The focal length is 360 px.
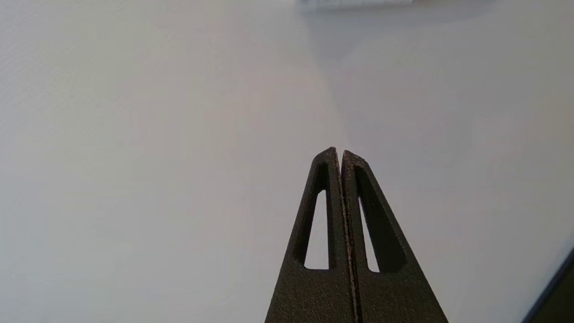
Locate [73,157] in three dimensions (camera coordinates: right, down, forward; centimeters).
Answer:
(-17.3, -0.3, 30.4)

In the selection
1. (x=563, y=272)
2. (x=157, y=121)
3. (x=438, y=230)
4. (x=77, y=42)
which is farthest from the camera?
(x=563, y=272)

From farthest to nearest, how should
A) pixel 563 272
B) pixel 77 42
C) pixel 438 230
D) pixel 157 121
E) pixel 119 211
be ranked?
1. pixel 563 272
2. pixel 438 230
3. pixel 119 211
4. pixel 157 121
5. pixel 77 42

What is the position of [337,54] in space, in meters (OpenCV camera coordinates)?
(0.039, -0.082, 0.276)

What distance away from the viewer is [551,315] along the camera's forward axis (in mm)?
633

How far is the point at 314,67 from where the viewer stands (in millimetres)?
281

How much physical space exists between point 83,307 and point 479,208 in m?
0.479

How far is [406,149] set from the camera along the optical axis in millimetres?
341

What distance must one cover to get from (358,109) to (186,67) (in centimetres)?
14.1

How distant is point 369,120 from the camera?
0.317 meters

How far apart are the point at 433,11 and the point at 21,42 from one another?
28.3 cm

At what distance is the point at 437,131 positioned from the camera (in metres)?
0.333

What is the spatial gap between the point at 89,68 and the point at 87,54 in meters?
0.010

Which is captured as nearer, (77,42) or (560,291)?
(77,42)

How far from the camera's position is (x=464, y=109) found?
321 mm

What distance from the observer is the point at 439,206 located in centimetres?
39.9

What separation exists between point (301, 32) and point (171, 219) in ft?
0.709

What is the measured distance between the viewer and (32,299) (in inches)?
15.92

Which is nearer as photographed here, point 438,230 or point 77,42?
point 77,42

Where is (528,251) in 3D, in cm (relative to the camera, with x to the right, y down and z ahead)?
(34.4, 12.8, 48.5)

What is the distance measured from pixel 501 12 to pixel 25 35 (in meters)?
0.336

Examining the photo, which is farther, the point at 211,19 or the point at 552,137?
the point at 552,137

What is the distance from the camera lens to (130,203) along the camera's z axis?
34.0cm
